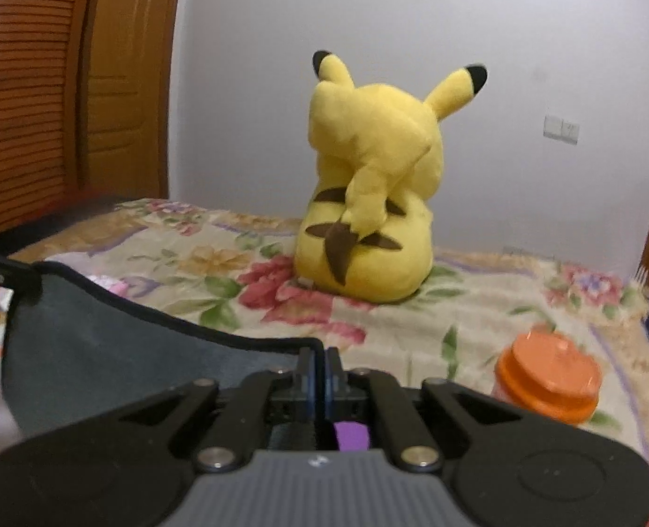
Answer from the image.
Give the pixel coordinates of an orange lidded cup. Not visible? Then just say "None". (x=547, y=379)
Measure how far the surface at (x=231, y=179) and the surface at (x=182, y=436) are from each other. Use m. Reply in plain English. As the crow flies, the surface at (x=231, y=179) to the surface at (x=182, y=436) is 1.808 metres.
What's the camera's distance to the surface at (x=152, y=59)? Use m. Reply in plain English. The depth of the surface at (x=152, y=59) is 1.437 metres.
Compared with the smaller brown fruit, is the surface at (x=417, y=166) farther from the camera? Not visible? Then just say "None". None
